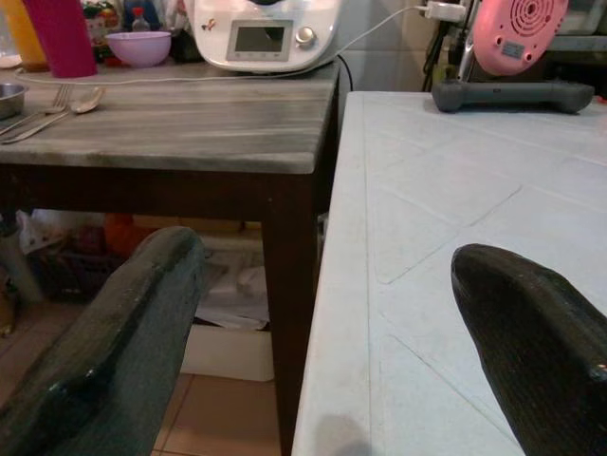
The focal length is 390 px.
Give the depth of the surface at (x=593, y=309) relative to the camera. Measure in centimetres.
About 6.7 cm

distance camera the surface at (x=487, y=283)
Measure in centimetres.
About 8.5 cm

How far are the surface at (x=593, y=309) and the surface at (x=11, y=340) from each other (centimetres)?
About 127.9 cm

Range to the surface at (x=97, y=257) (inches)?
About 39.7 in

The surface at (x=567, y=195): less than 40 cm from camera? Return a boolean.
True

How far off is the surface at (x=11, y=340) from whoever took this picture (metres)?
About 1.001 m

